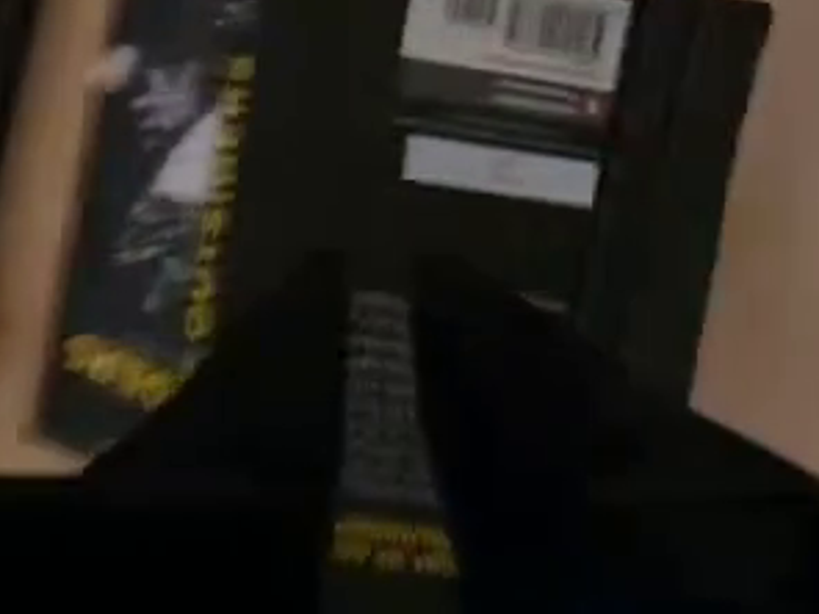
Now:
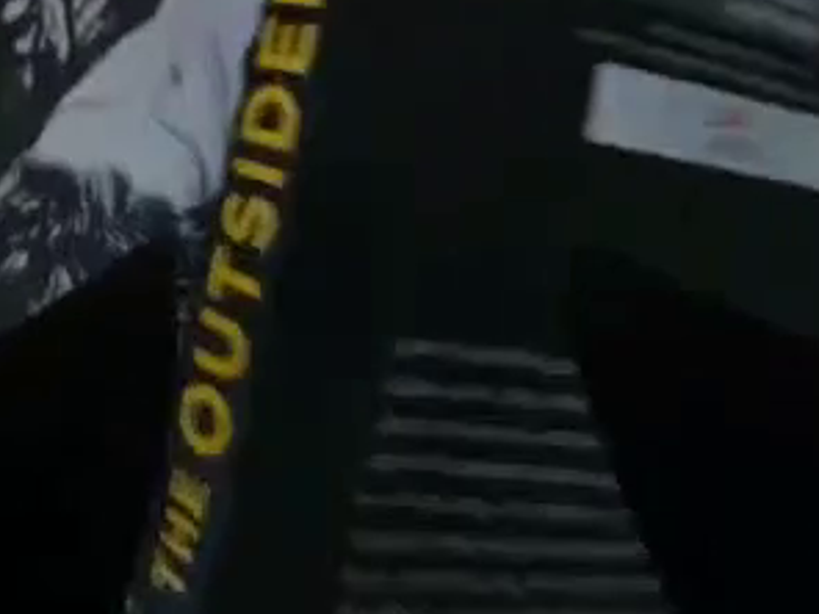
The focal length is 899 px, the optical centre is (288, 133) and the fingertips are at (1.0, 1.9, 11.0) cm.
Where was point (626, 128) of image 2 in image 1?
[430, 172]
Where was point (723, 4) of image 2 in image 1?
[492, 97]
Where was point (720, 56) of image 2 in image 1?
[491, 127]
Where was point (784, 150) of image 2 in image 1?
[544, 179]
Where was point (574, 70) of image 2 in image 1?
[389, 142]
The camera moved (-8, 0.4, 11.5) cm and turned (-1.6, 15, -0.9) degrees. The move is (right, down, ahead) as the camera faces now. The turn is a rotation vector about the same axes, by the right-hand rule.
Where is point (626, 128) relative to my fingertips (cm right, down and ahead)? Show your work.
Match in image 1: (430, 172)
Lens distortion: small
With the camera's turn undone = (430, 172) rotated by (1.6, -15, 0.9) degrees = (193, 147)
Parallax in x = 193 - 626 = -433 px
Pixels from centre = 193 - 288 = -95 px
Depth = (focal length * move right - pixels from centre * move ahead) / parallax = (899 * (-8) - (-95) * 11.5) / (-433) = (-7192 - (-1092.5)) / (-433) = -6099.5 / (-433) = 14.1 cm
Right of the camera = (x - centre x) * depth / focal length = (626 - 288) * 14.1 / 899 = 5.3 cm
Down from the camera = (y - centre y) * depth / focal length = (128 - 133) * 14.1 / 899 = -0.1 cm
From the fingertips = (right, down, depth) - fingertips = (5.3, -0.1, 14.1) - (1.0, 1.9, 11.0) = (4.3, -2.0, 3.1) cm
Would closing now pinch that exact spot? no
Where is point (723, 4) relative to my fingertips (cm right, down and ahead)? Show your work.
Match in image 1: (492, 97)
Lens distortion: small
With the camera's turn undone = (492, 97) rotated by (1.6, -15, 0.9) degrees = (254, 74)
Parallax in x = 254 - 723 = -469 px
Pixels from centre = 254 - 288 = -34 px
Depth = (focal length * move right - pixels from centre * move ahead) / parallax = (899 * (-8) - (-34) * 11.5) / (-469) = (-7192 - (-391)) / (-469) = -6801 / (-469) = 14.5 cm
Right of the camera = (x - centre x) * depth / focal length = (723 - 288) * 14.5 / 899 = 7.0 cm
Down from the camera = (y - centre y) * depth / focal length = (4 - 133) * 14.5 / 899 = -2.1 cm
From the fingertips = (right, down, depth) - fingertips = (7.0, -2.1, 14.5) - (1.0, 1.9, 11.0) = (6.0, -4.0, 3.5) cm
Would closing now pinch that exact spot? no
